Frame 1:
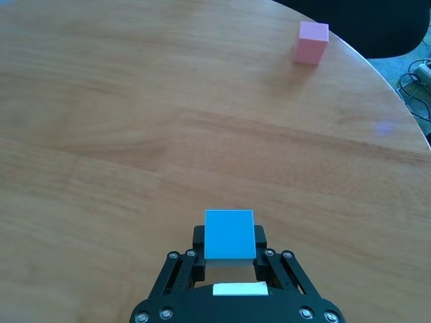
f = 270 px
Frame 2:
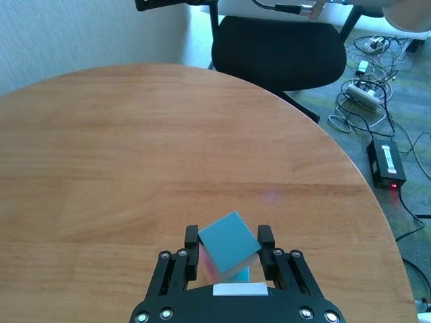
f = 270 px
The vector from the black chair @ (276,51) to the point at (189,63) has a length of 48.0cm.
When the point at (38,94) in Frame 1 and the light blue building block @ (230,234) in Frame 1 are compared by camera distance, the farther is the point at (38,94) in Frame 1.
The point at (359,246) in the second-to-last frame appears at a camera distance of 19.8cm.
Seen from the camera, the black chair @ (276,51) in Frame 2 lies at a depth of 103.0cm.
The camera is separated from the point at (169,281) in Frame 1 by 12.9cm.
